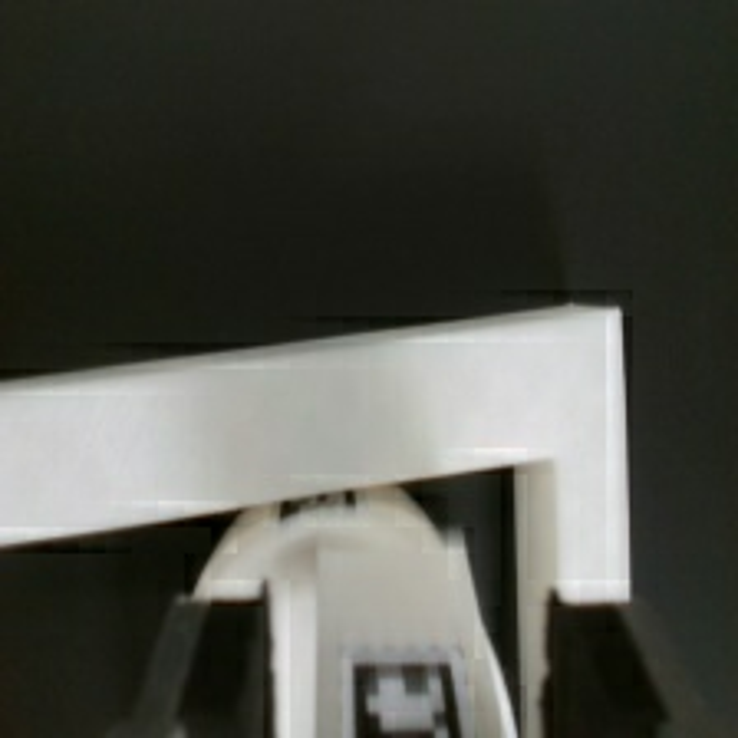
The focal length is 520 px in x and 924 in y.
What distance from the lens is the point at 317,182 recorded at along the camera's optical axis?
15.6 centimetres

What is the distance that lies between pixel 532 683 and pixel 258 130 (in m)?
0.12

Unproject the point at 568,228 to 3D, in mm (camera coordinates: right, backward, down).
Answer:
(61, -164, -24)

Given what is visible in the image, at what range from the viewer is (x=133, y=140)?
15.0 cm

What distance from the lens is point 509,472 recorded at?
0.17 m

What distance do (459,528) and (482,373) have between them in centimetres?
4.3

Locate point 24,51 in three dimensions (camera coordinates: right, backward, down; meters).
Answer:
(-0.098, -0.146, -0.049)

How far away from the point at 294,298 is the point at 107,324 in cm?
5.4

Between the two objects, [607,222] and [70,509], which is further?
[607,222]

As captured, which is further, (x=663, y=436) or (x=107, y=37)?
(x=663, y=436)

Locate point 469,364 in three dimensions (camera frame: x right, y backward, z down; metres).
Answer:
(0.024, -0.132, 0.000)

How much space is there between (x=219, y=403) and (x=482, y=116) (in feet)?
0.30

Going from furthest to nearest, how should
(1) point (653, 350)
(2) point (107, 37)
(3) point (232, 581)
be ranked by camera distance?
(1) point (653, 350)
(2) point (107, 37)
(3) point (232, 581)

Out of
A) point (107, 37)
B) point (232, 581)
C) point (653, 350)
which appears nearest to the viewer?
point (232, 581)

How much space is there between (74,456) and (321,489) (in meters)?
0.06

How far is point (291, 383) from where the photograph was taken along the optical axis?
127mm

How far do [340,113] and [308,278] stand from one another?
0.03m

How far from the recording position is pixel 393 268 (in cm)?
15.9

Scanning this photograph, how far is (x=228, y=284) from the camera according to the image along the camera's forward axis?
15.4 cm

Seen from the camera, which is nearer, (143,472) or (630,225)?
(143,472)

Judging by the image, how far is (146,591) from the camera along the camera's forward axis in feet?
0.51

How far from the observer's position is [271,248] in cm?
15.5

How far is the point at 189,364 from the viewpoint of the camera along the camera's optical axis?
0.13 m
